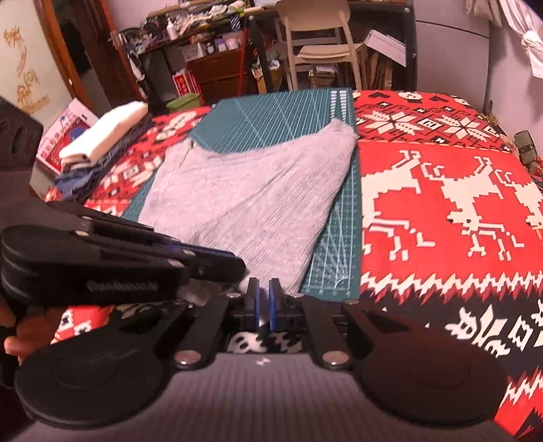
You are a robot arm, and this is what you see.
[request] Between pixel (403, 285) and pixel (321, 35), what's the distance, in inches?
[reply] 72.9 in.
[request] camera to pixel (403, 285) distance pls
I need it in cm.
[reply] 16.5 cm.
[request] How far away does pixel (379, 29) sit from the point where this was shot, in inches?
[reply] 42.0 in.
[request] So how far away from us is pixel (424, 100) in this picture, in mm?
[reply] 363 mm.
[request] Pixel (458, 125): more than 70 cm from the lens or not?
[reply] Nope.
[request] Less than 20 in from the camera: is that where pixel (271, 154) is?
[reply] Yep.
